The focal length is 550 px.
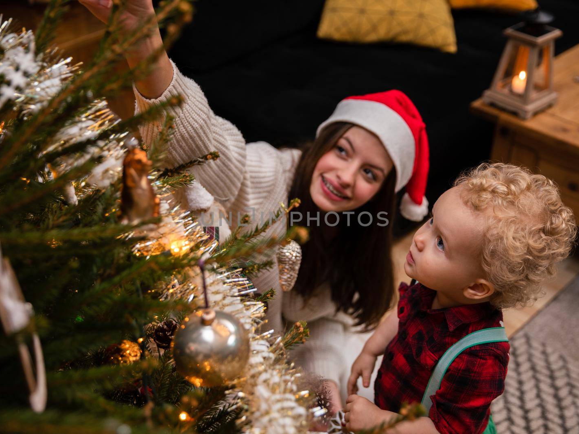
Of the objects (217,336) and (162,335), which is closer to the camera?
(217,336)

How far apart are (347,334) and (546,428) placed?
60cm

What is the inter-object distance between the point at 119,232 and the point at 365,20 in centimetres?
222

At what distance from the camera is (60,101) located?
0.45 meters

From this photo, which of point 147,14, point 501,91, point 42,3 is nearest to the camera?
point 147,14

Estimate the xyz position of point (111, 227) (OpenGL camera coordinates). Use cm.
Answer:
(-14, -1, -42)

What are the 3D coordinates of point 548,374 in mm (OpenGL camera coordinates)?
(783, -478, -1652)

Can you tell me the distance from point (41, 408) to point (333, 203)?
0.93 m

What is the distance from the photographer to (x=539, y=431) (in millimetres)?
1484

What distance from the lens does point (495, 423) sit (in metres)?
1.48

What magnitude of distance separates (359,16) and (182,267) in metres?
2.19

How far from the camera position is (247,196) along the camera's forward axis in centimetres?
120

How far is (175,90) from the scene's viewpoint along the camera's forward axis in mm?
852

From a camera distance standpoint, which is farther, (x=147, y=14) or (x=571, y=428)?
(x=571, y=428)

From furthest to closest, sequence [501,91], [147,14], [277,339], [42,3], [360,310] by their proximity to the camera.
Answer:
[42,3]
[501,91]
[360,310]
[147,14]
[277,339]

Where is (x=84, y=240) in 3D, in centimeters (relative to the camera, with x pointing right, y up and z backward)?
(-19, -2, -50)

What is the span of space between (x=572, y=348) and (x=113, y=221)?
169 centimetres

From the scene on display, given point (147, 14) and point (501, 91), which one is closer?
point (147, 14)

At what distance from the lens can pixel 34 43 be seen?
0.49 metres

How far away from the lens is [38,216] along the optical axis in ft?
2.04

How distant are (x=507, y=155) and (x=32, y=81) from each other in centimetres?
183

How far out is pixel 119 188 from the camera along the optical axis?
1.71 feet

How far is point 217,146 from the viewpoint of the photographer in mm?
1023
